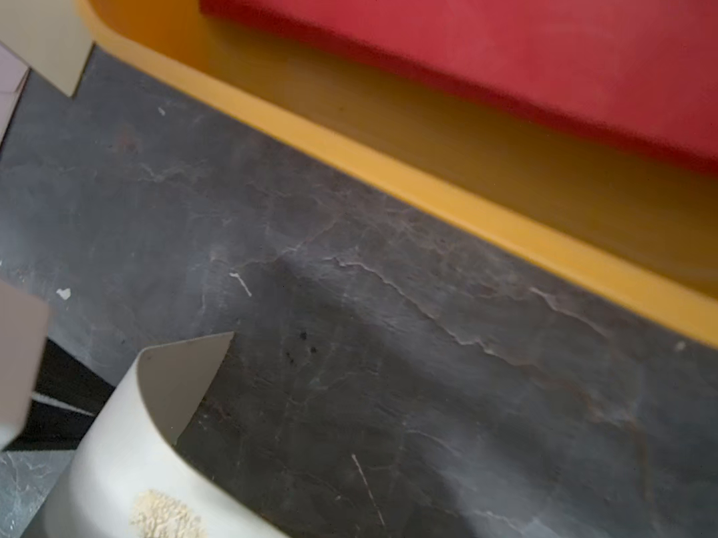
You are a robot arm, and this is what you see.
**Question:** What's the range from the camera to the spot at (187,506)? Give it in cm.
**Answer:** Its depth is about 11.2cm.

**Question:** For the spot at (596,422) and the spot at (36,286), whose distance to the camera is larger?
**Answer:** My answer is the spot at (36,286).

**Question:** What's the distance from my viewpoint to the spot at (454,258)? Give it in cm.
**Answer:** Approximately 15.3cm.

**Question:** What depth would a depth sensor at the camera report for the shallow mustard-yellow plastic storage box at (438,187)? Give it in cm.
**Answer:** Somewhere near 8.9cm.

